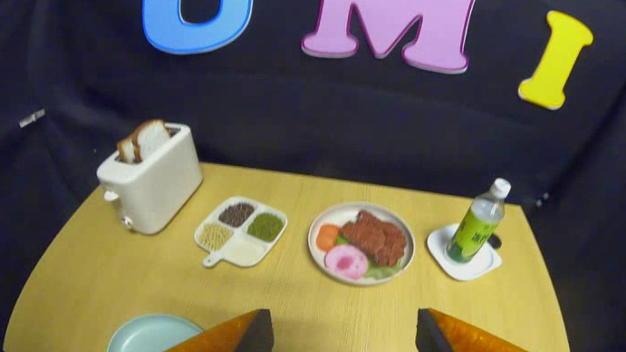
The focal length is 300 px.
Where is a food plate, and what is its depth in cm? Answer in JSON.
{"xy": [357, 270], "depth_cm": 50.6}
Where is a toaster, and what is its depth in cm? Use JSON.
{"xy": [148, 189], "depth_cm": 46.9}
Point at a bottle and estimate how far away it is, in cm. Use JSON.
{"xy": [486, 211], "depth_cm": 45.5}
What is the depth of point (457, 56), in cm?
52.7
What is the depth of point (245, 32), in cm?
49.8
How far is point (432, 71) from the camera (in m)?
0.56
